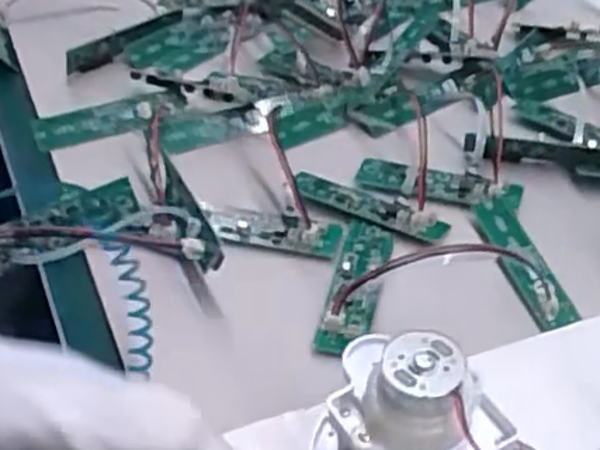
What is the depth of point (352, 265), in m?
0.360
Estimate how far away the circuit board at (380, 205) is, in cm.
40.1
